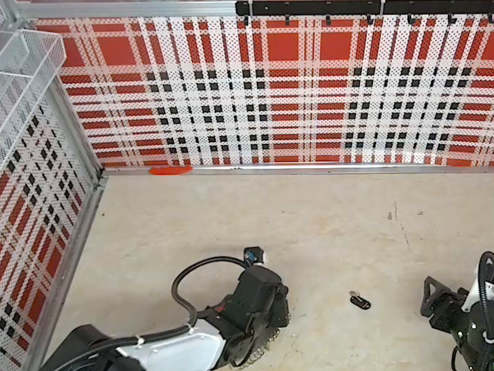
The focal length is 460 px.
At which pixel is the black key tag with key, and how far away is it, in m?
(356, 299), 0.989 m
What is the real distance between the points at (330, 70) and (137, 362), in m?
0.801
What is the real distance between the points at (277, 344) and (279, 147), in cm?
57.3
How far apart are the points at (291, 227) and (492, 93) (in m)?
0.585
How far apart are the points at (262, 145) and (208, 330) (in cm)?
72.3
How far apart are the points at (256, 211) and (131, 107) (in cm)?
40.1
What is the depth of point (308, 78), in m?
1.094
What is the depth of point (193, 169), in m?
1.310
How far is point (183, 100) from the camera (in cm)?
113.0
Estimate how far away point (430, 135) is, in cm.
123.5
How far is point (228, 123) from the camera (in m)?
1.195
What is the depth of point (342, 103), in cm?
115.3
